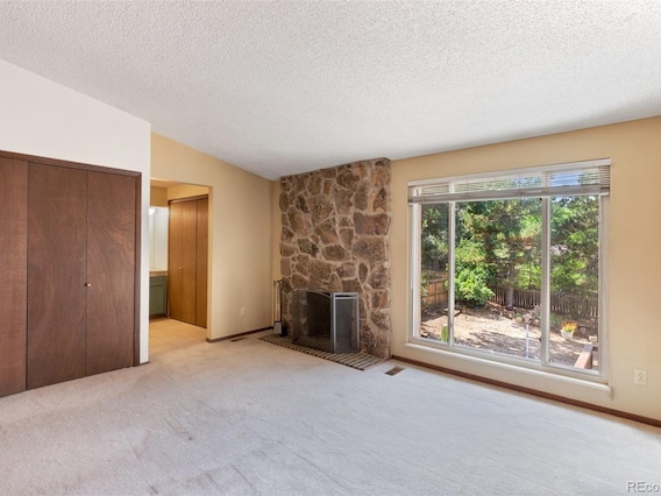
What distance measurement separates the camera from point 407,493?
1960 millimetres

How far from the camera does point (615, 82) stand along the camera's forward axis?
2.36 m

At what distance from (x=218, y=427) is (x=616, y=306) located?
10.7 feet

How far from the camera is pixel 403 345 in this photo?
422cm

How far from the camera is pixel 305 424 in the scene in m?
2.70

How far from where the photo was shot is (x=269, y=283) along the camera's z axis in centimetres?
580

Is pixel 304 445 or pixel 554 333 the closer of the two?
pixel 304 445

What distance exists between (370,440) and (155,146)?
3944mm

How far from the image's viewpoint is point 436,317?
13.4 ft

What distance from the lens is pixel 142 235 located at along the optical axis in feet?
13.4

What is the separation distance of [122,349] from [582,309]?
4574 mm

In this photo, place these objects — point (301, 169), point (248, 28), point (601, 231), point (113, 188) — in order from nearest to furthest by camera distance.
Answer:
point (248, 28) < point (601, 231) < point (113, 188) < point (301, 169)

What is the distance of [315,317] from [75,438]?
2844 mm

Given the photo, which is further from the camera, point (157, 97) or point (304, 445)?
point (157, 97)

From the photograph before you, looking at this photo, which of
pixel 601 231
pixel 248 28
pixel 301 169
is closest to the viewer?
pixel 248 28

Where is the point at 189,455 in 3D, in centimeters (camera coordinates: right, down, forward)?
(-90, 133, 229)

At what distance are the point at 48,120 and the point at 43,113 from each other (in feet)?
0.21

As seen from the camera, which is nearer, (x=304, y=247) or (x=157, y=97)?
(x=157, y=97)

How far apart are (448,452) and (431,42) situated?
8.45ft

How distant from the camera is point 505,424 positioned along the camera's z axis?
8.92 feet

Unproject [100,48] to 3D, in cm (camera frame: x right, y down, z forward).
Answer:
(-173, -150, 269)

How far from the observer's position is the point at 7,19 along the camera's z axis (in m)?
2.50

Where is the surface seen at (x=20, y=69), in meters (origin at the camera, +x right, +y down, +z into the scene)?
(-2.77, -1.59, 3.19)
